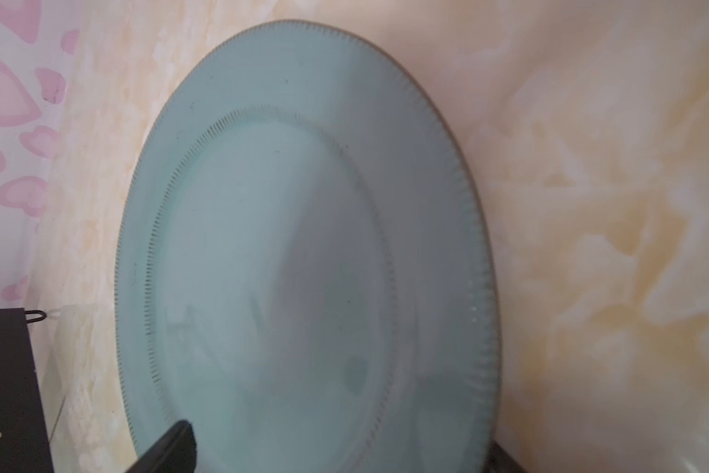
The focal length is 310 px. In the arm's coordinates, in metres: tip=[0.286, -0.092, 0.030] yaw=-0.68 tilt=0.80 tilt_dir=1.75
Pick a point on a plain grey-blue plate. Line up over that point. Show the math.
Plain grey-blue plate: pixel (307, 303)
Going straight down, the gripper lands at: (349, 416)
Gap right in the picture ≈ -0.021 m
Gap up in the picture ≈ 0.034 m
Picture right, in the arm's axes = (cos(yaw), sin(yaw)) = (cos(-0.68), sin(-0.68)) = (0.778, -0.629)
Picture up, in the arm's axes = (-sin(yaw), cos(yaw)) = (0.629, 0.778)
Move = gap right × picture right + gap up × picture up = -0.021 × (0.778, -0.629) + 0.034 × (0.629, 0.778) = (0.005, 0.040) m
New position = tip + move = (0.286, -0.092) + (0.005, 0.040) = (0.291, -0.052) m
Length of the move = √(0.005² + 0.040²) = 0.040 m
Lined up before the move (within 0.02 m)? 0.040 ≥ 0.02, so no
